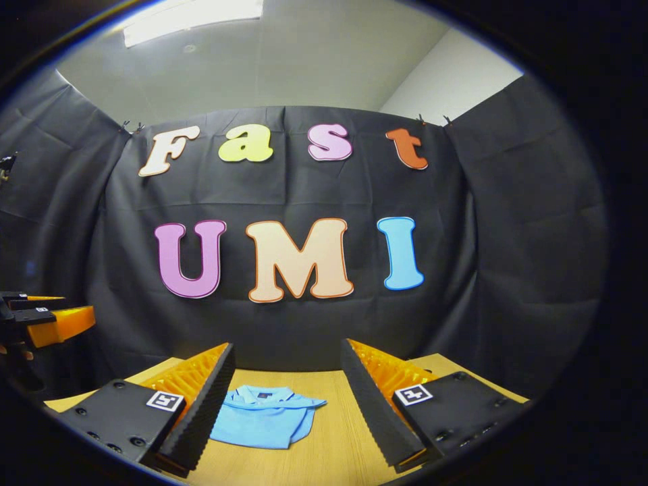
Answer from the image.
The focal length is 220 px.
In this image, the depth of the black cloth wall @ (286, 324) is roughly 0.660 m.
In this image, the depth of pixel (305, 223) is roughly 0.753 m.
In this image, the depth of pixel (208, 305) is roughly 0.630 m.
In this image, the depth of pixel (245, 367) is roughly 0.618 m.
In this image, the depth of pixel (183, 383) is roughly 0.069 m.
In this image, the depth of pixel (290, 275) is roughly 0.690 m.
